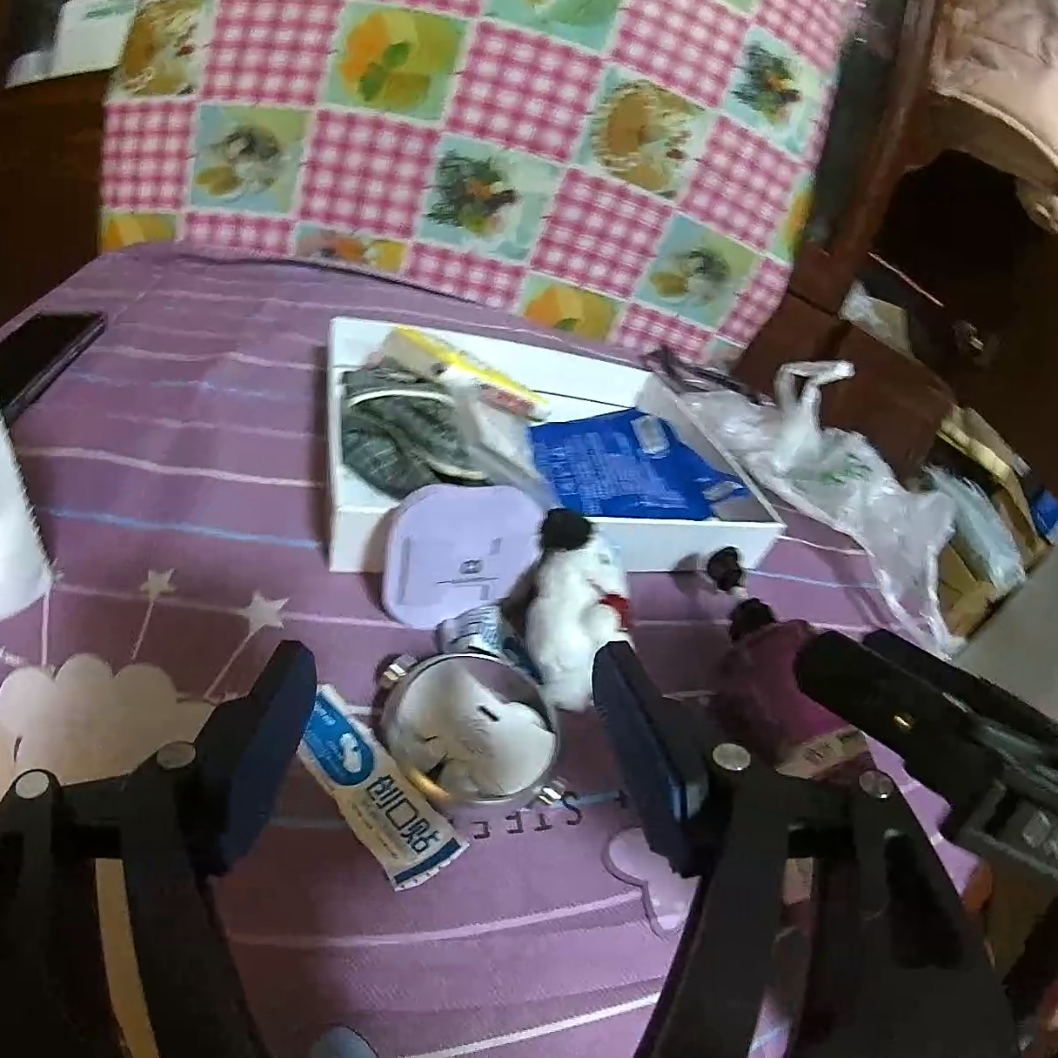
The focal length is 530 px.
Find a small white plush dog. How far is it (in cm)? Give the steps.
Position in the image: (572, 615)
Edges: (526, 609), (626, 609)
Size in the image = 626 - 526 = 100 px
Physical size ~ 3.7 cm
Distance = focal length * physical size / size in the image = 530 * 3.7 / 100 = 19.6 cm
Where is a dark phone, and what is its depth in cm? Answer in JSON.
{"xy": [41, 354], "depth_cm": 27.6}
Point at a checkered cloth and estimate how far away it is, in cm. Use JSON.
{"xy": [485, 102], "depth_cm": 38.6}
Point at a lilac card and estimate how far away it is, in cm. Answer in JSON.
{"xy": [450, 554], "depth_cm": 20.2}
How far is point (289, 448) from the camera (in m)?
0.29
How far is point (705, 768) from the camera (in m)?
0.07
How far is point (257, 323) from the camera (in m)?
0.39
